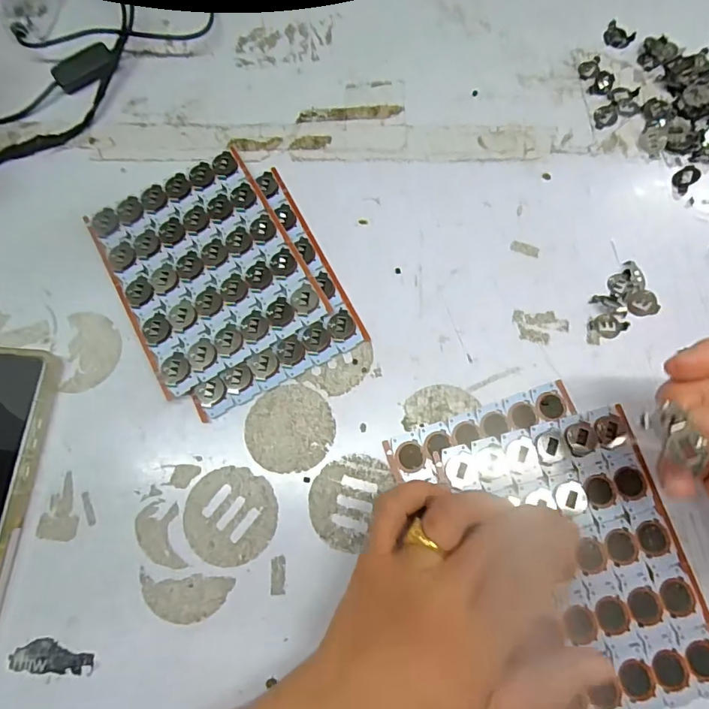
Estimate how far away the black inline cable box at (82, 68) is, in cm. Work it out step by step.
Edge pixels: (55, 83), (112, 51)
Real span ≈ 5.1 cm
Span in the image = √((112 - 55)² + (83 - 51)²) = 65 px
Focal length ≈ 470 px
Depth = focal length · real span / span in the image = 470 · 5.1 / 65 = 36.9 cm
